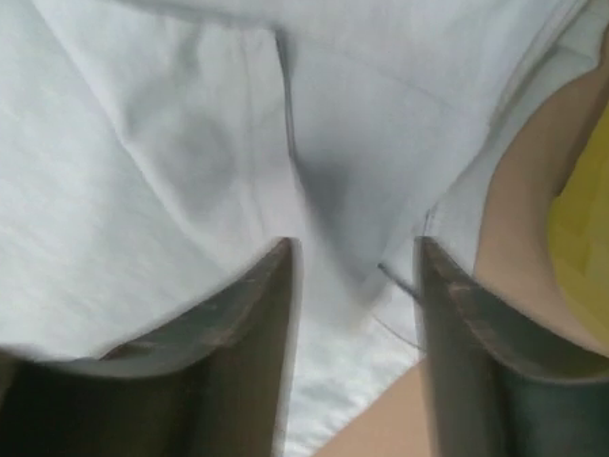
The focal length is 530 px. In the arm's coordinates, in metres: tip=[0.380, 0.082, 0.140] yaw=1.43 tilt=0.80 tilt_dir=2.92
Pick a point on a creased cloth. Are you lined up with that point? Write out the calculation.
Creased cloth: pixel (206, 49)
Going straight down, the gripper lands at: (339, 197)
Gap right in the picture ≈ -0.065 m
Gap up in the picture ≈ 0.073 m
Picture right, in the arm's axes = (cos(yaw), sin(yaw)) = (cos(1.43), sin(1.43)) = (0.140, 0.990)
Picture up, in the arm's axes = (-sin(yaw), cos(yaw)) = (-0.990, 0.140)
Move = gap right · picture right + gap up · picture up = -0.065 · (0.140, 0.990) + 0.073 · (-0.990, 0.140) = (-0.081, -0.054) m
New position = tip + move = (0.380, 0.082) + (-0.081, -0.054) = (0.299, 0.028) m
Distance to move = √((-0.081)² + (-0.054)²) = 0.097 m
Lined up (within 0.02 m)? 0.097 ≥ 0.02, so no
